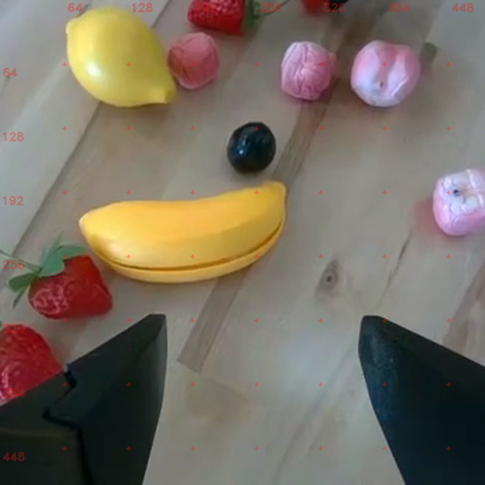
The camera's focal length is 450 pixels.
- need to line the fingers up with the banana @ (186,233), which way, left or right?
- Left.
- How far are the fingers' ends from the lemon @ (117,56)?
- 6.2 in.
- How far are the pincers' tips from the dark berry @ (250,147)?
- 5.0 in.
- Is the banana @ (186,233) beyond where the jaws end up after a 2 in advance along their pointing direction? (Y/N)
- Y.
